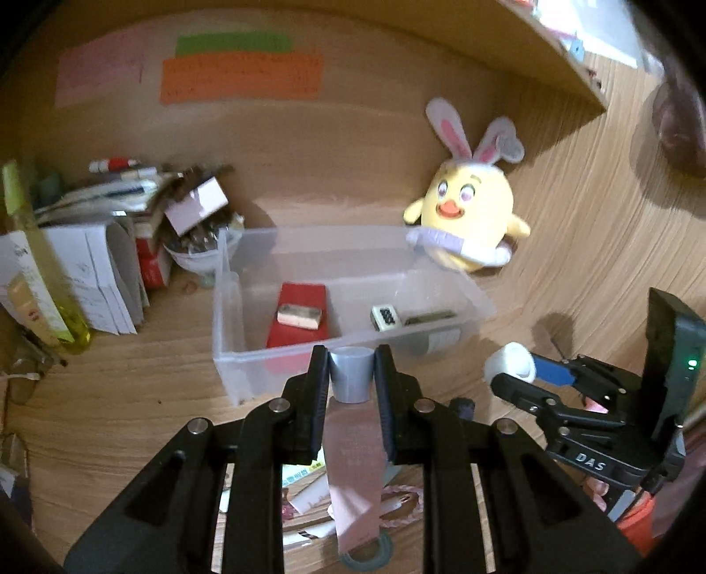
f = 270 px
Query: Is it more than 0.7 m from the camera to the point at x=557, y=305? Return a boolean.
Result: false
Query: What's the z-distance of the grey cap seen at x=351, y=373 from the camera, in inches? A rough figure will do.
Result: approximately 4 in
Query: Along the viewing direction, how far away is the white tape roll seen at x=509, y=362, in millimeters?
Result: approximately 172 mm
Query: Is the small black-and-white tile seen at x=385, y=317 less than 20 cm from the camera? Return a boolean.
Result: false
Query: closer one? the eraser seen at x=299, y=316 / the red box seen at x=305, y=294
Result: the eraser
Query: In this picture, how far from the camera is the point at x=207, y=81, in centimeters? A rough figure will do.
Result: approximately 22 cm
